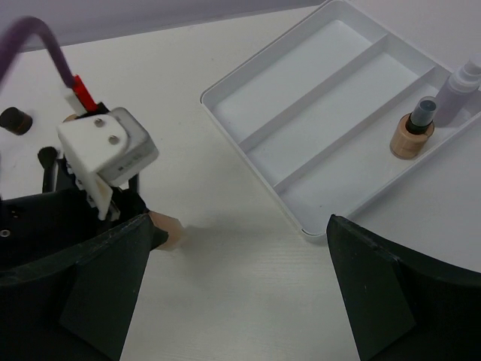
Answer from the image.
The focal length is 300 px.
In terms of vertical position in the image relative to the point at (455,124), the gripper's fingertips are further down.
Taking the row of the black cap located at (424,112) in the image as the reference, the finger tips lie below it.
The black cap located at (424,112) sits 10 in from the gripper's fingertips.
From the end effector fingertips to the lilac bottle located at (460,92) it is 12 in.
